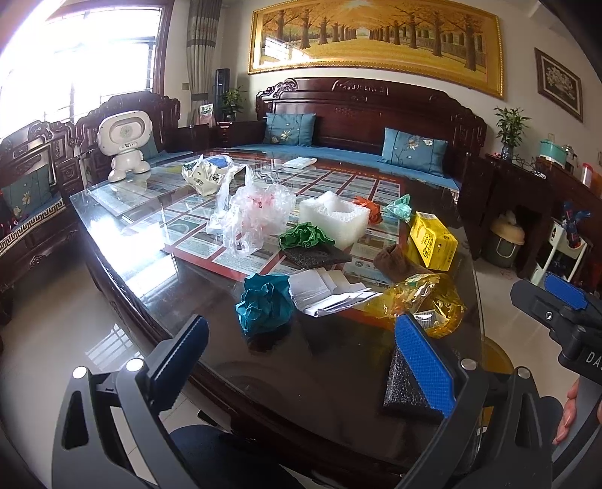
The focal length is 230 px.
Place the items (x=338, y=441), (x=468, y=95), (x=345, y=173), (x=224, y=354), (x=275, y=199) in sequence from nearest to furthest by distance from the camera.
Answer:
(x=338, y=441)
(x=224, y=354)
(x=275, y=199)
(x=345, y=173)
(x=468, y=95)

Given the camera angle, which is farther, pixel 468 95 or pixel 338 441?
pixel 468 95

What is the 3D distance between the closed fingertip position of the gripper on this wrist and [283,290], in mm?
90

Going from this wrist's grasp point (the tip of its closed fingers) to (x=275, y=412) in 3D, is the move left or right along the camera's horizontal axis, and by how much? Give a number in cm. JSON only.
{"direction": "left", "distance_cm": 2.0}

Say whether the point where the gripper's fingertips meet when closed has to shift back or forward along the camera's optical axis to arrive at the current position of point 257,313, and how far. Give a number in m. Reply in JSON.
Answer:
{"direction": "forward", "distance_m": 0.060}

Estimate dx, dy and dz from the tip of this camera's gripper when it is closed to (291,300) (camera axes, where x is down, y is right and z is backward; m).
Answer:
(0.012, -0.010, -0.089)

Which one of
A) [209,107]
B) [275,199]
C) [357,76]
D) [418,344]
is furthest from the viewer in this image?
[209,107]

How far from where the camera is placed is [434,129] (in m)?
1.411

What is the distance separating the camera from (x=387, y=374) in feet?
0.573

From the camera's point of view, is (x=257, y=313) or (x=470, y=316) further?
(x=470, y=316)

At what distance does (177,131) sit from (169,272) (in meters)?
2.077

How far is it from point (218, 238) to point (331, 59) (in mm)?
2134

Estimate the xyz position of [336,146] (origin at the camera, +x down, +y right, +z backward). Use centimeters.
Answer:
(-92.2, 30.7, -187.9)

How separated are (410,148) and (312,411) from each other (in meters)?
1.758

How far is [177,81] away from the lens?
1.707 meters

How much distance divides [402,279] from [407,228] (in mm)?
184

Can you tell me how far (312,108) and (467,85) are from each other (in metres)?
1.419

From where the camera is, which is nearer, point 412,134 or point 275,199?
point 275,199

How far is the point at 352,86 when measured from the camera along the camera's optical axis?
61.90 inches

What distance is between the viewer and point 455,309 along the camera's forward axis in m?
0.205

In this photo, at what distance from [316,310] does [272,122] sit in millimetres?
2187

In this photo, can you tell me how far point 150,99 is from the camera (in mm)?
1471

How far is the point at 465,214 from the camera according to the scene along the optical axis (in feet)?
3.642

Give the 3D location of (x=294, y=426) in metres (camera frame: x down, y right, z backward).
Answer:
(0.131, -0.006, -0.138)

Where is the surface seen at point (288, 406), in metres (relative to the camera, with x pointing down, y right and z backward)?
(0.120, -0.011, -0.150)

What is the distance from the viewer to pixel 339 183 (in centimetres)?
65.5

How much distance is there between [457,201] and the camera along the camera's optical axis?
1.104 metres
